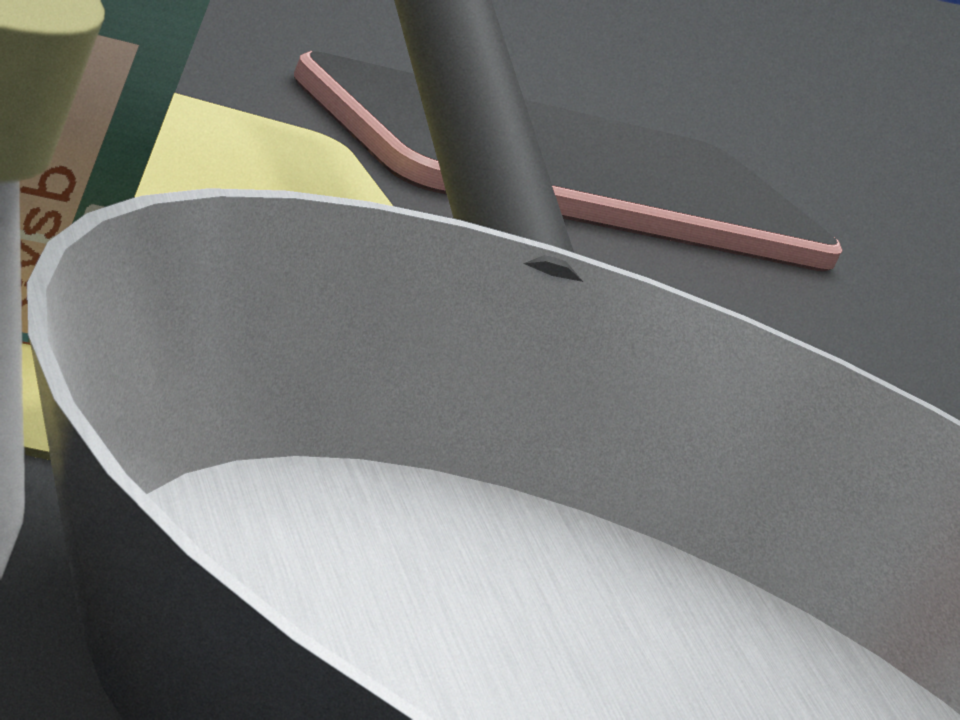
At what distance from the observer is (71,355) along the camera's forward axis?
472 mm

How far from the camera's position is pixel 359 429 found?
0.560 meters

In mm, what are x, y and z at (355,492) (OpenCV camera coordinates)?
(-23, 24, 544)

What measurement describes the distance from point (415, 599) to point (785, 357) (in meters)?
0.115

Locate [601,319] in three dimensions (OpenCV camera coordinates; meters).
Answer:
(0.024, -0.008, 0.586)

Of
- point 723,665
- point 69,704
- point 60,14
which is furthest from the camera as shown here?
point 723,665

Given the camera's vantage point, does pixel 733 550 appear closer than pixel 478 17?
Yes

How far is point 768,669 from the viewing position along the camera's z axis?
21.45 inches

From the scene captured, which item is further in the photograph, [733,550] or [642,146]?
[642,146]

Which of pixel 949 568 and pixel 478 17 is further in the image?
pixel 478 17

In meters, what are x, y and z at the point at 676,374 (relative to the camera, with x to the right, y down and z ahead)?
(0.039, 0.003, 0.588)

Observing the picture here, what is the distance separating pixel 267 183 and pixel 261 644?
32.9cm

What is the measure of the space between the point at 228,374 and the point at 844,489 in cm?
12.9

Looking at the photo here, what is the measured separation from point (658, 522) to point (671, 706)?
0.248ft

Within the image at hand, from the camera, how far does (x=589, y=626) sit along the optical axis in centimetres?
53.0

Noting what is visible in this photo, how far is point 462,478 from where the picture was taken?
57.1 cm

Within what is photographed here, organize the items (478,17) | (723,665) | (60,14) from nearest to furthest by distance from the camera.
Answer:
(60,14) → (723,665) → (478,17)

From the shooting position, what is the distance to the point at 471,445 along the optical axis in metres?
0.573

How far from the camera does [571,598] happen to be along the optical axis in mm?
539

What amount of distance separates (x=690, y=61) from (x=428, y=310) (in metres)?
0.473

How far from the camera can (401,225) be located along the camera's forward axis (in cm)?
56.7

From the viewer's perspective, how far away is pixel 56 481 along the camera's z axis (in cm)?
44.7

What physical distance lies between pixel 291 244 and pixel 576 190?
0.797ft
